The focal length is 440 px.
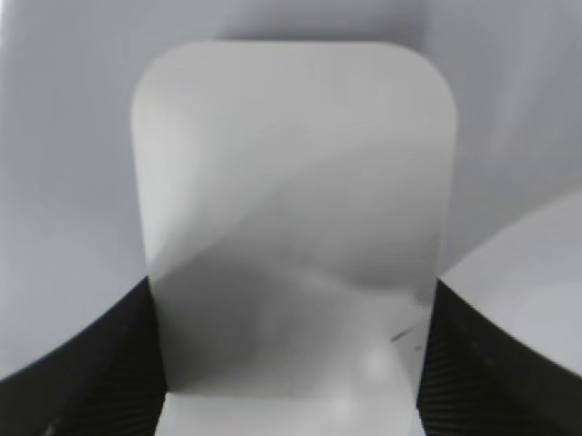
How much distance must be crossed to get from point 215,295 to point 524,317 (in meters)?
0.088

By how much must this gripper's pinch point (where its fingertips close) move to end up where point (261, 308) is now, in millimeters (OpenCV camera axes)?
(-6, -2, -24)

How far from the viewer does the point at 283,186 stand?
8.7cm

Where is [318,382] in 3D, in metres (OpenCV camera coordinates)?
(0.006, 0.042, 0.104)

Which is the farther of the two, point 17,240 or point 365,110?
point 17,240

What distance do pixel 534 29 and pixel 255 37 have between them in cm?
5.9

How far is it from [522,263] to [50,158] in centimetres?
12.5

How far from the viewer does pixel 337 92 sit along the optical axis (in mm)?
80

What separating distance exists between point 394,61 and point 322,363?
67 mm

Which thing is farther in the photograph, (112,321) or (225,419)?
(225,419)

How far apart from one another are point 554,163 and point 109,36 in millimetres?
107

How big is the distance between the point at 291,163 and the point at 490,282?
0.071 meters

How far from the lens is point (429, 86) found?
7.9cm

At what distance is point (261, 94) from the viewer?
3.19 inches

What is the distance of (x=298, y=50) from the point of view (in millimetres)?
79

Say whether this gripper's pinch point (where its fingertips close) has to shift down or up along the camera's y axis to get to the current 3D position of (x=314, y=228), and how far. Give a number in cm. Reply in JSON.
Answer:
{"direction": "up", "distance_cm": 2.0}

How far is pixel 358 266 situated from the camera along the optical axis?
3.61 inches

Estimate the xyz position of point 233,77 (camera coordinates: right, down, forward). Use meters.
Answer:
(-0.011, -0.022, 0.080)

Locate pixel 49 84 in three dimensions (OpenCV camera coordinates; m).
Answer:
(-0.056, -0.027, 0.104)

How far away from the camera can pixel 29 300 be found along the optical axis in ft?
0.439

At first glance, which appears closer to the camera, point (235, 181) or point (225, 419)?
point (235, 181)

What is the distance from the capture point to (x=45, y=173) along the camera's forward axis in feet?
0.377

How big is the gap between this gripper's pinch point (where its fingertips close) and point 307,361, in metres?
0.023

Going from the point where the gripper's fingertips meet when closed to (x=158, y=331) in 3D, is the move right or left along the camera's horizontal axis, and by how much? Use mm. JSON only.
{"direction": "left", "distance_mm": 29}

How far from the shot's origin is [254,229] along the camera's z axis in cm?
9.0
